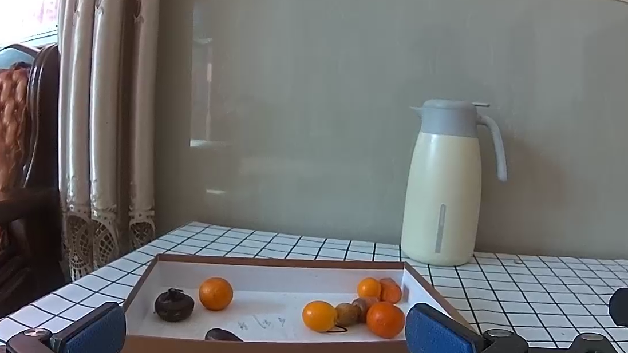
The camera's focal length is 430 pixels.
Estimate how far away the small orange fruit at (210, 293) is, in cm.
49.1
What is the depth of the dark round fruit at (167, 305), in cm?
47.4
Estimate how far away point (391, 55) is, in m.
0.761
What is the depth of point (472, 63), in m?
0.719
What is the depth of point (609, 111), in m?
0.643
